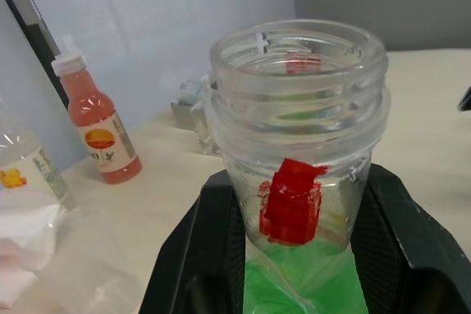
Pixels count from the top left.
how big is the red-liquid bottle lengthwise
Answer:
Estimated 20.3 cm.
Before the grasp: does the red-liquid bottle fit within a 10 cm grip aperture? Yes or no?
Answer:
yes
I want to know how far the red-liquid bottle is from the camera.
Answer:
It's about 46.1 cm away.
